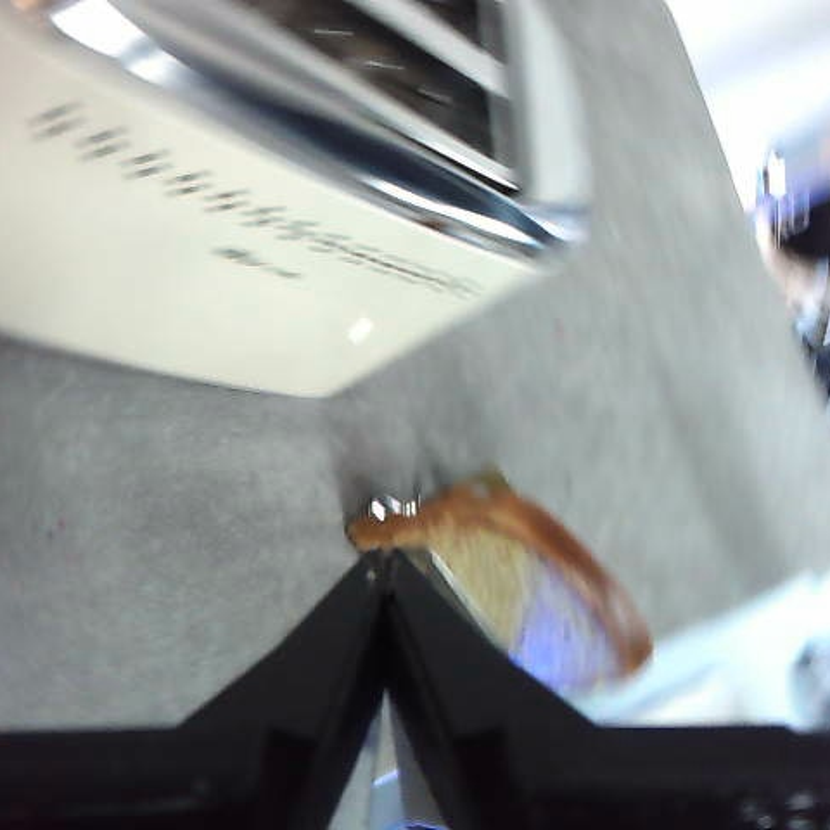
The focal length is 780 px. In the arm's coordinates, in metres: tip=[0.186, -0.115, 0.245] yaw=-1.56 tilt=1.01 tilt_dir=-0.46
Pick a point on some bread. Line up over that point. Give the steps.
Bread: pixel (533, 580)
Where the gripper would land: (19, 744)
Offset right in the picture ≈ 0.223 m
Offset up in the picture ≈ 0.087 m
Picture right, in the arm's axes = (cos(yaw), sin(yaw)) = (cos(-1.56), sin(-1.56)) = (0.011, -1.000)
Picture up, in the arm's axes = (-sin(yaw), cos(yaw)) = (1.000, 0.011)
Move = offset right × picture right + offset up × picture up = 0.223 × (0.011, -1.000) + 0.087 × (1.000, 0.011) = (0.089, -0.222) m
New position = tip + move = (0.186, -0.115) + (0.089, -0.222) = (0.275, -0.337) m
Length of the move = √(0.089² + (-0.222)²) = 0.239 m
Already lined up (within 0.02 m)? 0.239 ≥ 0.02, so no
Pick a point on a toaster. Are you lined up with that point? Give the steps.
Toaster: pixel (163, 223)
Where the gripper would land: (19, 744)
Offset right in the picture ≈ -0.017 m (measured in the arm's xy plane; from this camera angle, the point appears right of the landing spot)
Offset up in the picture ≈ 0.140 m
Picture right, in the arm's axes = (cos(yaw), sin(yaw)) = (cos(-1.56), sin(-1.56)) = (0.011, -1.000)
Picture up, in the arm's axes = (-sin(yaw), cos(yaw)) = (1.000, 0.011)
Move = offset right × picture right + offset up × picture up = -0.017 × (0.011, -1.000) + 0.140 × (1.000, 0.011) = (0.140, 0.019) m
New position = tip + move = (0.186, -0.115) + (0.140, 0.019) = (0.326, -0.096) m
Length of the move = √(0.140² + 0.019²) = 0.141 m
Lined up (within 0.02 m)? 0.141 ≥ 0.02, so no
